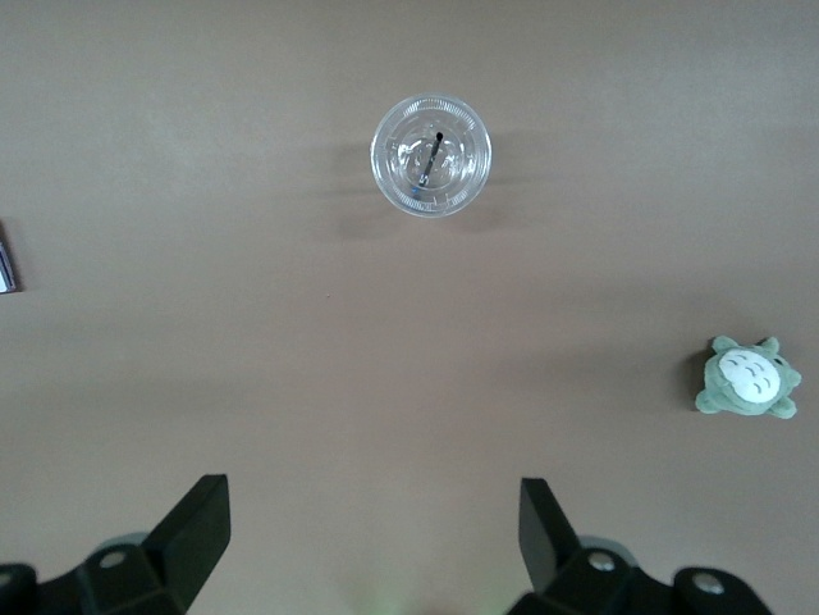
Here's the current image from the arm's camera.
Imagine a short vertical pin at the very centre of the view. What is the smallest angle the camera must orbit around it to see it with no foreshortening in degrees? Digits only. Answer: 77
